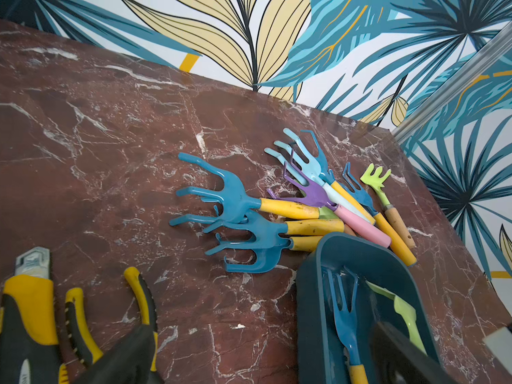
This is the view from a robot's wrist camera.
Q1. State whether the yellow handle @ x=288, y=209 appears left or right of the gripper.
A1. right

Q2. How far in front of the end effector tip, along its axis, is the yellow handle @ x=288, y=209 in meters?
A2. 0.234

